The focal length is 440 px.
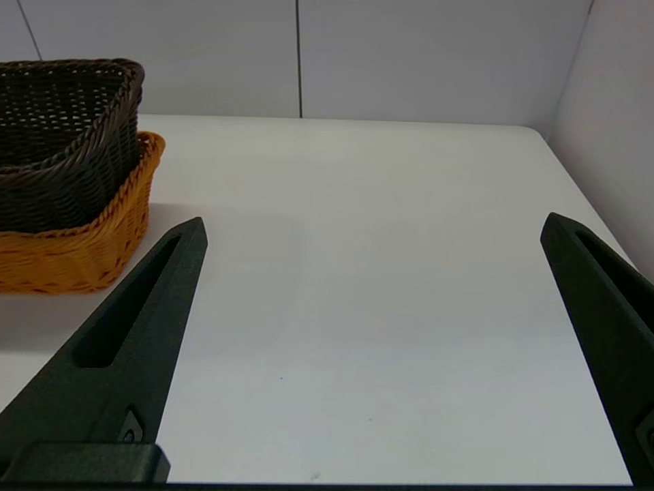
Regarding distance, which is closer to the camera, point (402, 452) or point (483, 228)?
point (402, 452)

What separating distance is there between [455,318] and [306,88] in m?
0.46

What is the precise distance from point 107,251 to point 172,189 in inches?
6.91

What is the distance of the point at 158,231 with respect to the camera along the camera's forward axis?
0.46 meters

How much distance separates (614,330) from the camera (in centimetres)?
9.0

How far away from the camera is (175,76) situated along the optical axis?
684mm

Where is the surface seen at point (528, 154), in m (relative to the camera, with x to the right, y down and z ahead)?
(0.281, -0.127, 0.608)

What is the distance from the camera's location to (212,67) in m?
0.67

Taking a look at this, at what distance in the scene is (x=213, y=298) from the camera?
387 millimetres

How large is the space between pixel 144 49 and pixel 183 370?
53.8cm

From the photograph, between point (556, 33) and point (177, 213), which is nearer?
point (177, 213)

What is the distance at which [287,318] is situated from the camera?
36.8 centimetres

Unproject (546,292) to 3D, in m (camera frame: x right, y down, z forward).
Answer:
(0.196, 0.042, 0.389)

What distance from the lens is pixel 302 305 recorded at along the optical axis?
380mm

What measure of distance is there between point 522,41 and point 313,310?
51.0 centimetres

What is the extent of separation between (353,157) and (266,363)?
345 millimetres

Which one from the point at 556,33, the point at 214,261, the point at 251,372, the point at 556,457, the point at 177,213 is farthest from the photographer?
the point at 556,33

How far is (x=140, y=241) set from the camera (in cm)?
44.7

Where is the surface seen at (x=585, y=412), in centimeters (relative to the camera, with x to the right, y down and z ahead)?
(17.7, 11.4, 29.6)

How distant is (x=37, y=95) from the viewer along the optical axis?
46.3 centimetres

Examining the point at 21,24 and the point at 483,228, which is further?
the point at 21,24

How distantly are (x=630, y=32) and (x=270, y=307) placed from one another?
1.709 ft

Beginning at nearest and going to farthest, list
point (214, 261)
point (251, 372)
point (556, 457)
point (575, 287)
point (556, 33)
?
1. point (575, 287)
2. point (556, 457)
3. point (251, 372)
4. point (214, 261)
5. point (556, 33)
